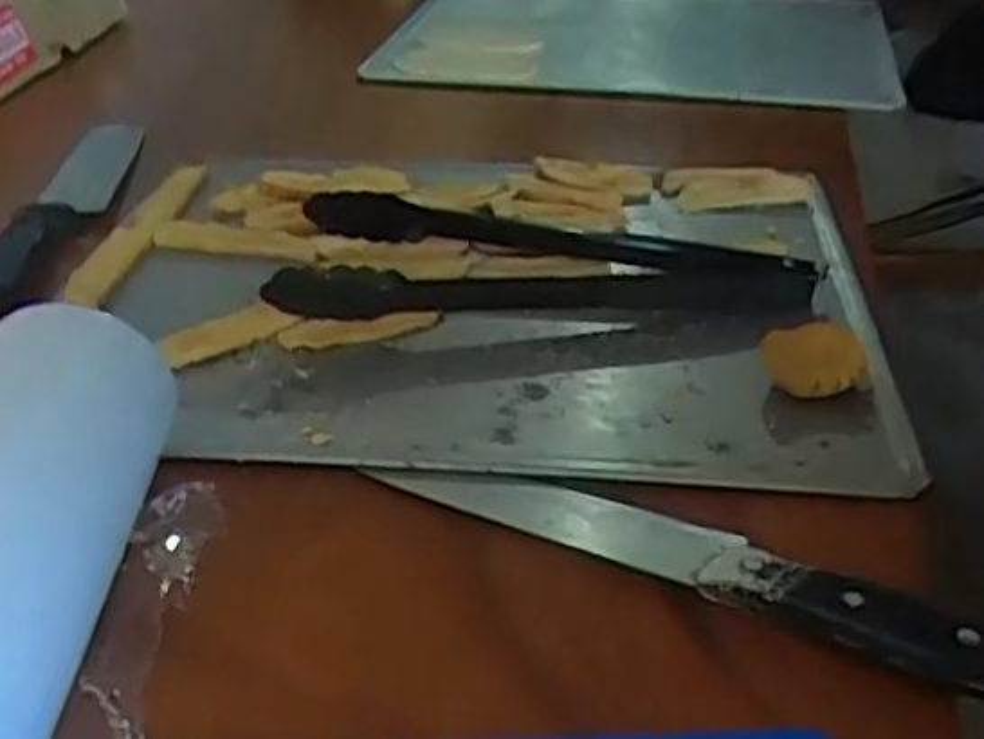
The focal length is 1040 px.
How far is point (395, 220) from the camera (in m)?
0.559
